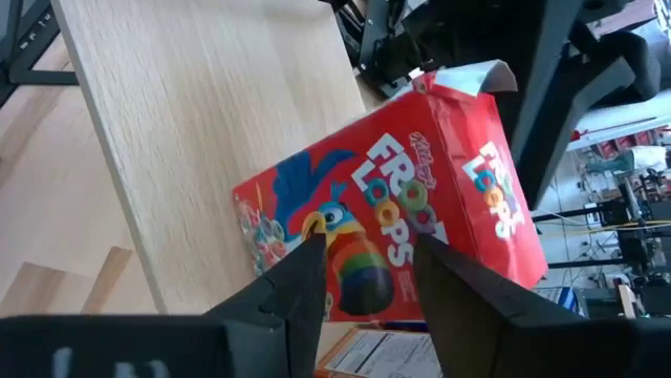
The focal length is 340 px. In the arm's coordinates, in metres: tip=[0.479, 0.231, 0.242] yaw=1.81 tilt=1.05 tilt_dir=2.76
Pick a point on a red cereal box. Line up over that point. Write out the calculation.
Red cereal box: pixel (398, 211)
Spot straight below the gripper: (353, 254)
Offset right in the image ≈ 0.002 m
Offset up in the image ≈ 0.011 m
Image right, in the arm's axes = (cos(yaw), sin(yaw)) = (cos(1.81), sin(1.81)) = (-0.237, 0.972)
Image up, in the arm's axes = (-sin(yaw), cos(yaw)) = (-0.972, -0.237)
Move = offset right × image right + offset up × image up = 0.002 × (-0.237, 0.972) + 0.011 × (-0.972, -0.237) = (-0.011, -0.001) m
Goal = tip + move = (0.479, 0.231) + (-0.011, -0.001) = (0.468, 0.230) m
Length of the move = √((-0.011)² + (-0.001)²) = 0.011 m
Lined up to begin with (within 0.02 m)? 0.011 < 0.02, so yes
